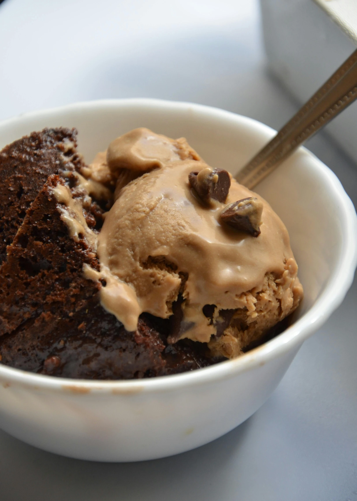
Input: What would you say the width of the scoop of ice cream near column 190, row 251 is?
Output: The scoop of ice cream near column 190, row 251 is approximately 6.2 cm in width.
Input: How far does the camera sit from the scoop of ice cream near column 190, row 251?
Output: The depth of the scoop of ice cream near column 190, row 251 is 17.5 cm.
